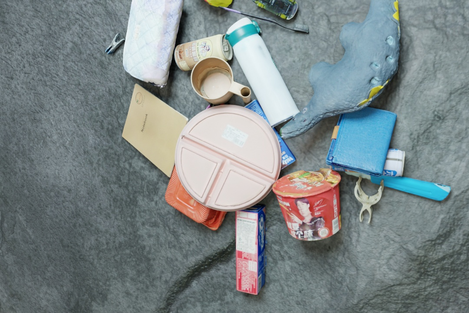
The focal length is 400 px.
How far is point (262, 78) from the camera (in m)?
0.779
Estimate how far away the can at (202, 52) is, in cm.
85.9
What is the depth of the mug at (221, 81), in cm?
82.7
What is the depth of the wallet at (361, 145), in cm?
75.6
